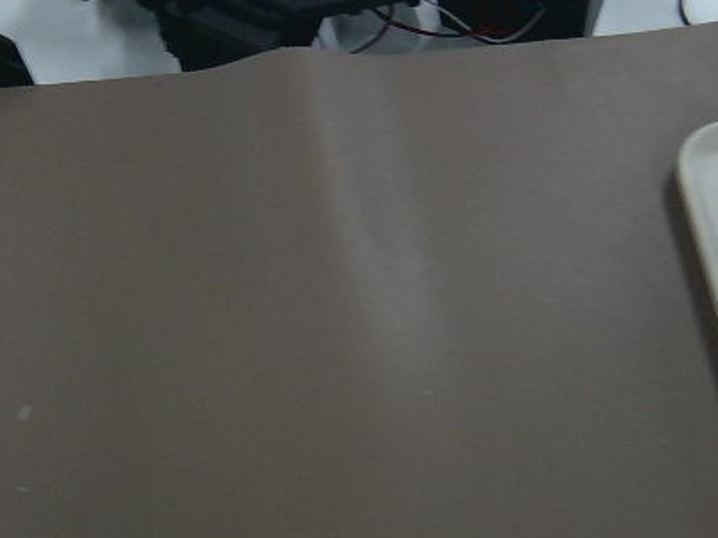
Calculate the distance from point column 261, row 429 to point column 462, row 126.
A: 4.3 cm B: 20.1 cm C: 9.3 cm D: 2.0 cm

B

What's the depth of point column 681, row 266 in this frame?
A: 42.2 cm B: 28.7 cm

A

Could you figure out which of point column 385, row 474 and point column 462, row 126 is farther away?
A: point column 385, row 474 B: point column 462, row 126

B

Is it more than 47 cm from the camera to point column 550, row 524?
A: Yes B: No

B

